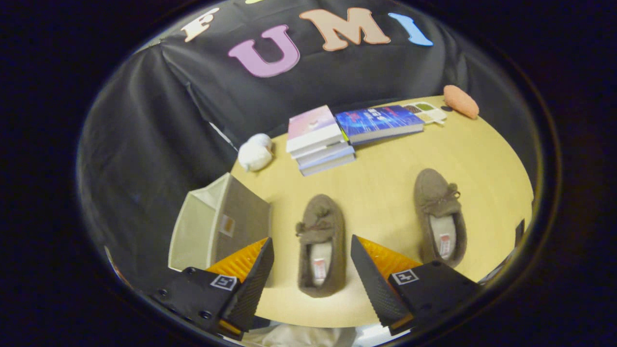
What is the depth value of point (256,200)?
36.9 cm
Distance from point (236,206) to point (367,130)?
37.5 cm
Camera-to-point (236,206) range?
30.0 cm
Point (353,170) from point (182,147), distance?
75.3 cm
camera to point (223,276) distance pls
6.1 cm
